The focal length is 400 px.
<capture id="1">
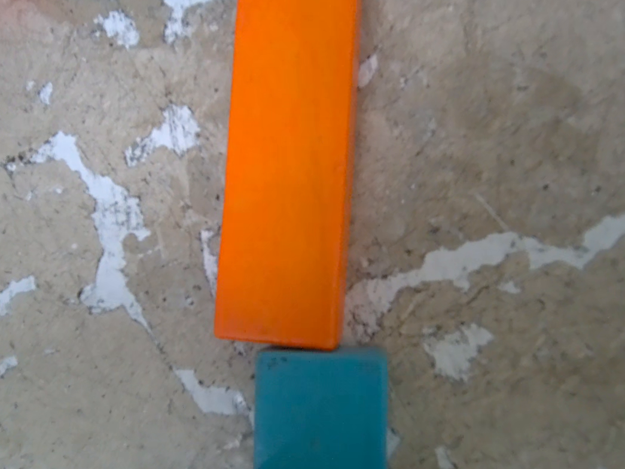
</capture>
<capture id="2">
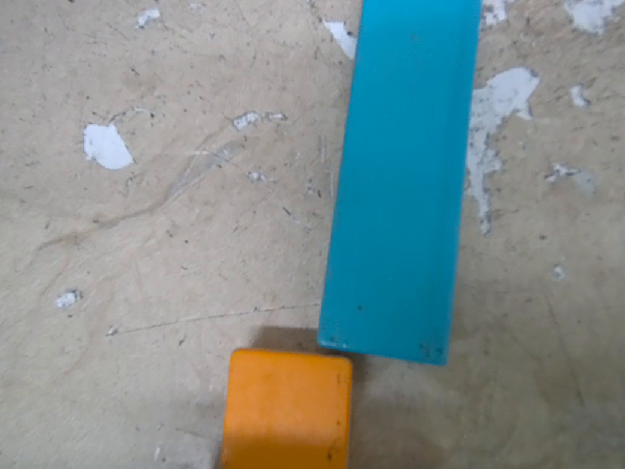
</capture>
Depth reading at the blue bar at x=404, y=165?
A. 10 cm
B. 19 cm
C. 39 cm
A. 10 cm
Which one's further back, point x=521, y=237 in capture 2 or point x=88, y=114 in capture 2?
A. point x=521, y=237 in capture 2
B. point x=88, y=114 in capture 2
B. point x=88, y=114 in capture 2
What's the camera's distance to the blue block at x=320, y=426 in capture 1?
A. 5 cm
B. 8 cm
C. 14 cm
B. 8 cm
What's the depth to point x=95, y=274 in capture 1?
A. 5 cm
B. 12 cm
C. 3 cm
B. 12 cm
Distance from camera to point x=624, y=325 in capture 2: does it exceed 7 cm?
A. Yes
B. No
A. Yes
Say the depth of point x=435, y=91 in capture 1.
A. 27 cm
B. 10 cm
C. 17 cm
B. 10 cm
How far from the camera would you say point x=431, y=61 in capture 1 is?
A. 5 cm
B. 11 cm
B. 11 cm
